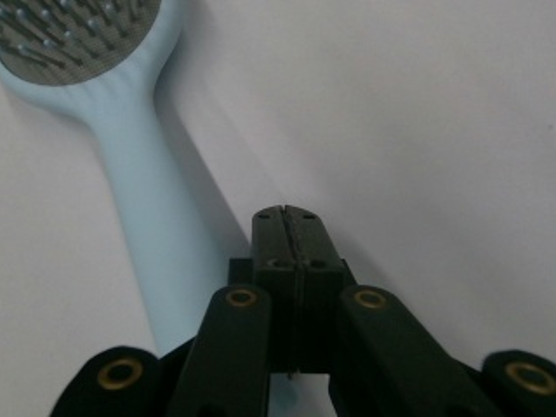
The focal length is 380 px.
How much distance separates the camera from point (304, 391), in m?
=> 0.092m
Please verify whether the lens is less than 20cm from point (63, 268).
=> Yes
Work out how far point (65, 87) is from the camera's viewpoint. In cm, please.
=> 12.0cm
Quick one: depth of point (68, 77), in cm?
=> 12.0cm
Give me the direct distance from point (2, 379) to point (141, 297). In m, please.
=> 0.052m
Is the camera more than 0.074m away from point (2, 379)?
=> Yes
